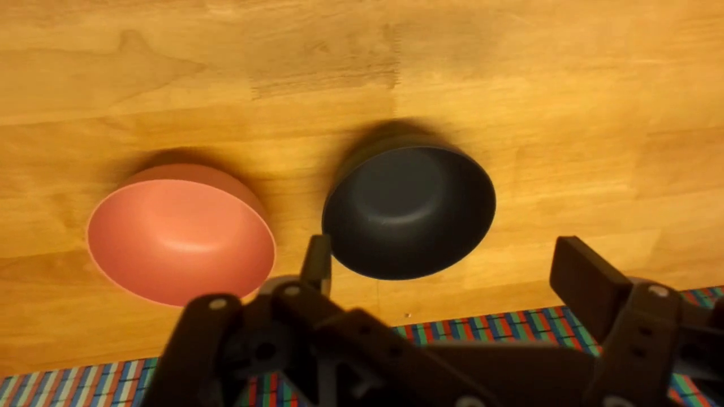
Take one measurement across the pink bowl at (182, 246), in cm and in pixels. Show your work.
Real span ≈ 17.3 cm
Edge pixels: (89, 249), (264, 221)
Span in the image = √((264 - 89)² + (249 - 221)²) = 177 px
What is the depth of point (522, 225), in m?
0.523
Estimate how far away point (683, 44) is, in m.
0.395
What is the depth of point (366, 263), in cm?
46.0
